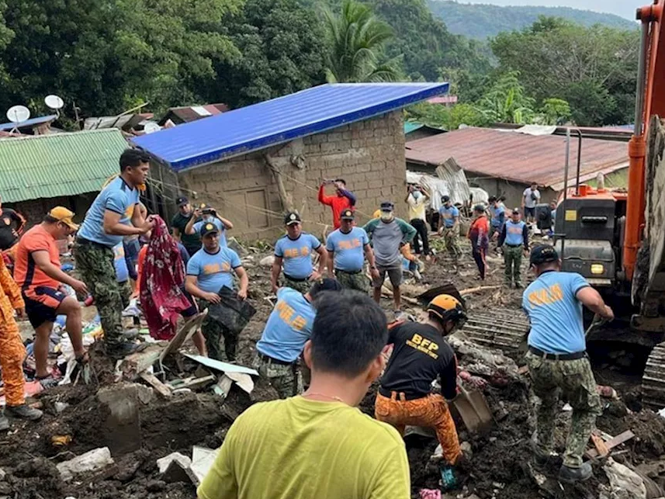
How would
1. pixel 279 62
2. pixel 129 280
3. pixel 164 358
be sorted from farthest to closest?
pixel 279 62
pixel 129 280
pixel 164 358

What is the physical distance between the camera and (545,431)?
187 inches

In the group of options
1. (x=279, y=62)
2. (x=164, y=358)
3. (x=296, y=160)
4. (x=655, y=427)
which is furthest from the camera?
(x=279, y=62)

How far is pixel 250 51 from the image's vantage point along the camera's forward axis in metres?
30.4

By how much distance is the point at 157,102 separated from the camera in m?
30.1

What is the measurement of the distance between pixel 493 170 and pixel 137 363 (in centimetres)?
1774

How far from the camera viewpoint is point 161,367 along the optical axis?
6.06 meters

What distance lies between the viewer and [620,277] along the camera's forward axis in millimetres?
6655

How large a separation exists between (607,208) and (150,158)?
11028 millimetres

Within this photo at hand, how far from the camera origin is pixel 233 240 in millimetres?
13696

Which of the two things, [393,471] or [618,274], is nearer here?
[393,471]

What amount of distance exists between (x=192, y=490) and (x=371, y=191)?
36.4 feet

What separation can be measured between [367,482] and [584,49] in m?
42.1

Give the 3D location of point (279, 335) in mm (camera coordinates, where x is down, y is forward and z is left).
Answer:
(672, 5394, 408)

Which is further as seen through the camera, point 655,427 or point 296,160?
point 296,160

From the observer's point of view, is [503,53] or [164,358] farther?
[503,53]

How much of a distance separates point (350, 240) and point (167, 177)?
7.94m

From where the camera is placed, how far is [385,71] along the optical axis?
108 ft

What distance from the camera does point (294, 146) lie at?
1437 cm

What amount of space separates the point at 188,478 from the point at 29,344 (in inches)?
160

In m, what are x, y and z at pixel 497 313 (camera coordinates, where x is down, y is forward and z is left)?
(0.78, 8.28, -2.01)

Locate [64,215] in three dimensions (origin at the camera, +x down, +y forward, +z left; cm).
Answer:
(-28, 572, 216)

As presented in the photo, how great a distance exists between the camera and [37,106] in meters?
25.4
